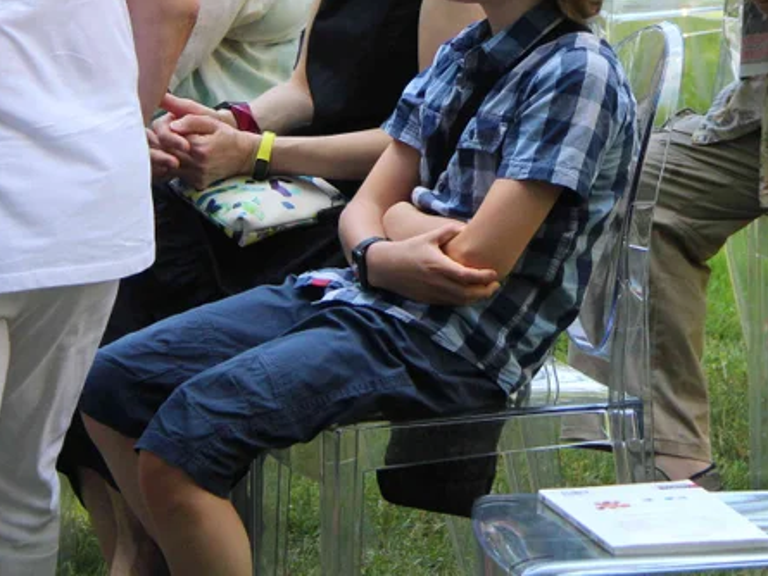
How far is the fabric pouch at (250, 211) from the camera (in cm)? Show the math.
Edges: (177, 188), (343, 201)
Actual span ≈ 27.1 cm
Span in pixels = √((343 - 177)² + (201 - 188)²) = 167 px
Focal length ≈ 3920 px
Depth = focal length × actual span / span in pixels = 3920 × 27.1 / 167 = 636.1 cm
